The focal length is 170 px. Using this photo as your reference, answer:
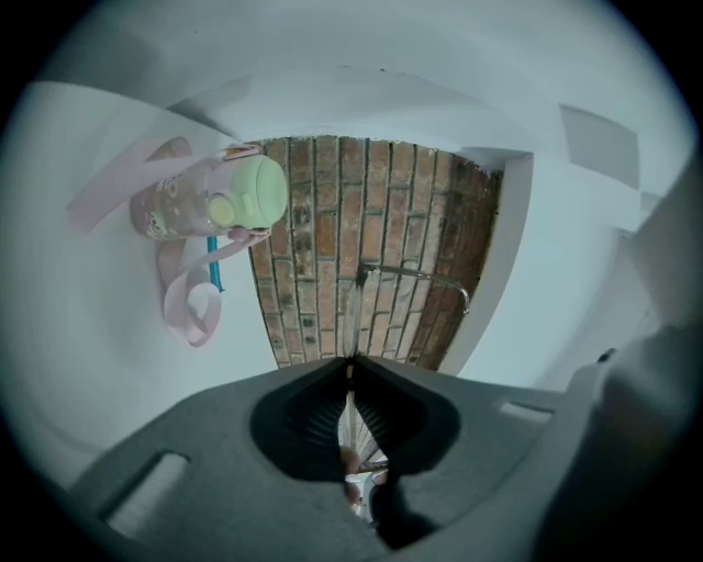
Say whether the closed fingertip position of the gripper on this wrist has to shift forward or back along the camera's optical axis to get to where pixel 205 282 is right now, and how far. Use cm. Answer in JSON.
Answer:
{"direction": "forward", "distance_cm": 11.0}

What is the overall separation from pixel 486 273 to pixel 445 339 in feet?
1.103

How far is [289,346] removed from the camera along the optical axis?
549mm

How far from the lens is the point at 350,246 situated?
0.417 m

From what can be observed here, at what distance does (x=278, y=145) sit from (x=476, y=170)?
0.518m

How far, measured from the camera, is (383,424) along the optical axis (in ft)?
0.238

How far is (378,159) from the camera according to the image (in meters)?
0.336

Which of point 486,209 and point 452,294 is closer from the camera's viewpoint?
point 486,209

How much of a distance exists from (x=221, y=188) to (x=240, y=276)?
0.329 metres

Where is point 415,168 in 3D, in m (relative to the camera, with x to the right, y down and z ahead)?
(0.158, -0.270, 0.347)

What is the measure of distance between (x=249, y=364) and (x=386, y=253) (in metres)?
0.499

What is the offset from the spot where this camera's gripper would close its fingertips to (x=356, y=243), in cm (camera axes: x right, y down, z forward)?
(0.6, -14.4, 30.5)

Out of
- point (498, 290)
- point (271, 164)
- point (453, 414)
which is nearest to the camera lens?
point (453, 414)

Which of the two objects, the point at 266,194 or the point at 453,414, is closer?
the point at 453,414

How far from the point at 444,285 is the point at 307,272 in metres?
0.426

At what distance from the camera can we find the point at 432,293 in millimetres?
503

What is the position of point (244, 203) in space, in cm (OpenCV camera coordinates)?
(-8.1, -5.7, 10.7)

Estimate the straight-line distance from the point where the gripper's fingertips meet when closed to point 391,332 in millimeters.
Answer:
489

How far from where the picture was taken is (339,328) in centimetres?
52.9

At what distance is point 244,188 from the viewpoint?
102 millimetres

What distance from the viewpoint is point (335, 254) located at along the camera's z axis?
16.63 inches

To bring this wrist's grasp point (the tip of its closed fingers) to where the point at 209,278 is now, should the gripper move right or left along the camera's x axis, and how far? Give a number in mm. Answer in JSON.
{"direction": "left", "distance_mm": 266}

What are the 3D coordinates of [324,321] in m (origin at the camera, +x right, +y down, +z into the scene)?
(-0.083, 0.134, 0.510)

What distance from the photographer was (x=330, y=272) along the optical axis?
443 millimetres

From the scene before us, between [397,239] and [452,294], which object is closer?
[397,239]

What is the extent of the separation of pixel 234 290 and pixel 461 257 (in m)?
0.636

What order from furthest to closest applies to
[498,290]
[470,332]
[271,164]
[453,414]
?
[470,332] > [498,290] > [271,164] > [453,414]
